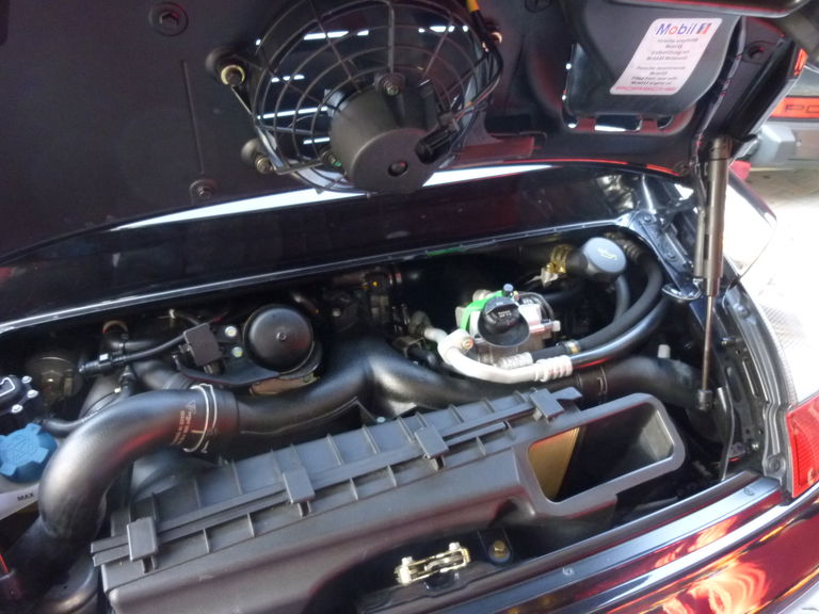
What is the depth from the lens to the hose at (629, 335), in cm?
97.0
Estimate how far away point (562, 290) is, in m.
1.049
